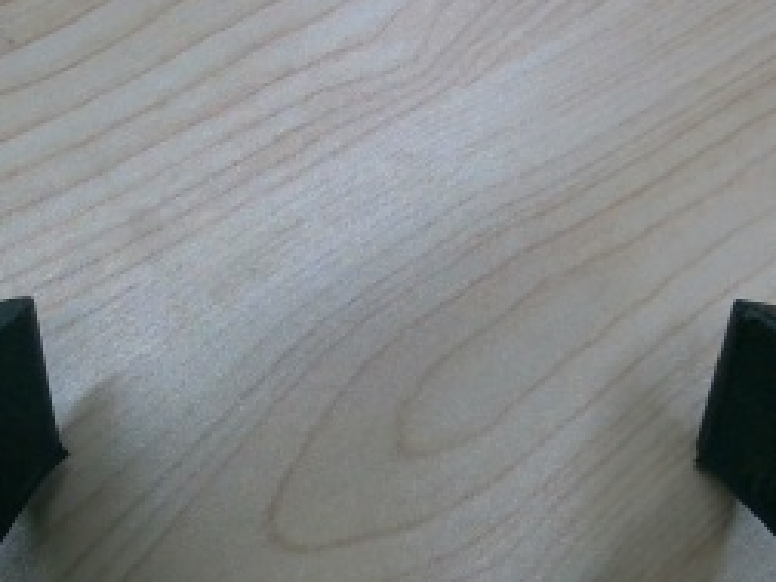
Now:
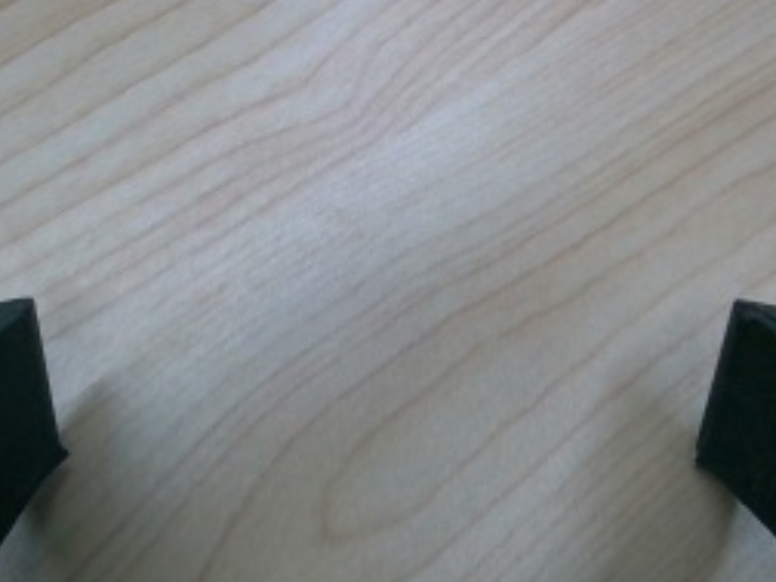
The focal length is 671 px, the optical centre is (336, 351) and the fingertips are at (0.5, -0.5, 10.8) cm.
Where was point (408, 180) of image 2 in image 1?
[474, 128]
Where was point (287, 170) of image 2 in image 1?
[361, 116]
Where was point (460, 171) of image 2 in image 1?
[525, 121]
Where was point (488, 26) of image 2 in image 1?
out of view
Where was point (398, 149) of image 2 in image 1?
[466, 100]
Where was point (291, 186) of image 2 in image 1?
[364, 131]
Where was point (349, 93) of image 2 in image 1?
[418, 48]
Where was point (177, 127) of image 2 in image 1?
[253, 74]
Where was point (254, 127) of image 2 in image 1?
[327, 76]
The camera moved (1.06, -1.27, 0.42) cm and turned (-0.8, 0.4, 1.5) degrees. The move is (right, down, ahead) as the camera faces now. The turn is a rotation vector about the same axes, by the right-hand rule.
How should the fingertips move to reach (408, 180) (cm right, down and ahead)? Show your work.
Match in image 1: (474, 128)
Lens distortion: small
Corrected for the turn = (474, 128) rotated by (0.8, -0.4, -1.5) degrees = (464, 114)
Disparity in y = 114 - 180 = -66 px
Pixels from centre = 114 - 351 = -237 px
Depth = (focal length * move down - pixels from centre * move ahead) / disparity = (671 * (-1.27) - (-237) * 0.42) / (-66) = (-852.17 - (-99.54)) / (-66) = -752.63 / (-66) = 11.4 cm
Right of the camera = (x - centre x) * depth / focal length = (408 - 336) * 11.4 / 671 = 1.2 cm
Down from the camera = (y - centre y) * depth / focal length = (180 - 351) * 11.4 / 671 = -2.9 cm
Offset = (right, down, depth) - fingertips = (1.2, -2.9, 11.4) - (0.5, -0.5, 10.8) = (0.7, -2.4, 0.6) cm
Between the fingers? no
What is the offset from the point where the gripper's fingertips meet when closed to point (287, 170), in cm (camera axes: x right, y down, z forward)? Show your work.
Match in image 1: (361, 116)
Lens distortion: small
Corrected for the turn = (361, 116) rotated by (0.8, -0.4, -1.5) degrees = (350, 105)
Disparity in y = 105 - 170 = -65 px
Pixels from centre = 105 - 351 = -246 px
Depth = (focal length * move down - pixels from centre * move ahead) / disparity = (671 * (-1.27) - (-246) * 0.42) / (-65) = (-852.17 - (-103.32)) / (-65) = -748.85 / (-65) = 11.5 cm
Right of the camera = (x - centre x) * depth / focal length = (287 - 336) * 11.5 / 671 = -0.8 cm
Down from the camera = (y - centre y) * depth / focal length = (170 - 351) * 11.5 / 671 = -3.1 cm
Offset = (right, down, depth) - fingertips = (-0.8, -3.1, 11.5) - (0.5, -0.5, 10.8) = (-1.3, -2.6, 0.7) cm
Between the fingers? no
